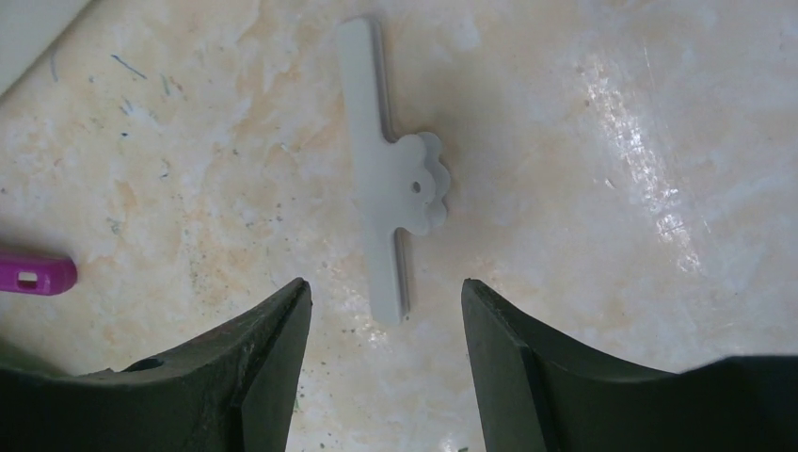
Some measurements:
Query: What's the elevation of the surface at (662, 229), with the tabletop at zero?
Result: 0.0 inches.
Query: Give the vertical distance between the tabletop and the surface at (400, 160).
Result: 0.6 inches.
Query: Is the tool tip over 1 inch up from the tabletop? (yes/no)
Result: Yes.
